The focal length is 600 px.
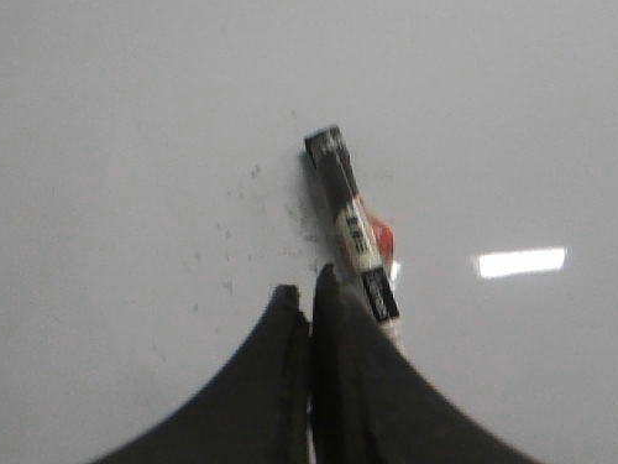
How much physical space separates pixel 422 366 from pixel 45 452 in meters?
0.21

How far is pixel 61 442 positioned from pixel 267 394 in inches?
12.10

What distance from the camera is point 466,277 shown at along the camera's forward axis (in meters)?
0.35

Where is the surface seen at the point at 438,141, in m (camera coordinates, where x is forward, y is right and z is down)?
(0.361, 0.078, -0.054)

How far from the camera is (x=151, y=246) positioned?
35.9 centimetres

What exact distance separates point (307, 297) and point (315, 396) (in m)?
0.24

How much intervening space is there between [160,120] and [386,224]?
0.496ft

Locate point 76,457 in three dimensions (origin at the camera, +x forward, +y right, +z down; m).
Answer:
(0.342, -0.126, 0.121)

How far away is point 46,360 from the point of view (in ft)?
1.15

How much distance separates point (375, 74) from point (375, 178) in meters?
0.07

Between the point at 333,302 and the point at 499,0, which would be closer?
the point at 333,302

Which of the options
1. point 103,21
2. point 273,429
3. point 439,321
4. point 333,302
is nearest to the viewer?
point 273,429

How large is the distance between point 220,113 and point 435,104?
13.2 centimetres

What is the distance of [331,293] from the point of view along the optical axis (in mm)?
117

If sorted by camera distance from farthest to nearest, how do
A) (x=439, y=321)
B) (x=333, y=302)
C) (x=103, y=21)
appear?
1. (x=103, y=21)
2. (x=439, y=321)
3. (x=333, y=302)

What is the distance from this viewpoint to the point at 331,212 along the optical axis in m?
0.34

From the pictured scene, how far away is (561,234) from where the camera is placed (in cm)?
35.2

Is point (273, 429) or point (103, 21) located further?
point (103, 21)

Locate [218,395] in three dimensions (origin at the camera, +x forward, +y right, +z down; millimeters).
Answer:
(81, -12, 21)

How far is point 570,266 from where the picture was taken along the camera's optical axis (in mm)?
349

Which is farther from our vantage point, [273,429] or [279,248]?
[279,248]

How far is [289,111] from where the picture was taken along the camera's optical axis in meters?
0.37

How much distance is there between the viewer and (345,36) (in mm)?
370
